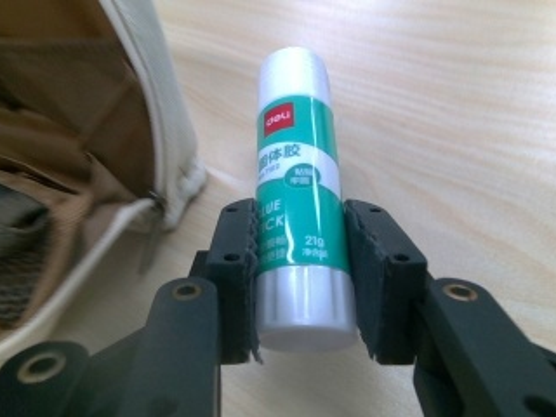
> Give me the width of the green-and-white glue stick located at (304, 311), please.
Around 0.9 inches.
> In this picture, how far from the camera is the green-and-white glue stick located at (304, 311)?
Around 3.2 inches.
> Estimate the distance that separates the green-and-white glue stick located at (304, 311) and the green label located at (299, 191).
Around 1.2 inches.
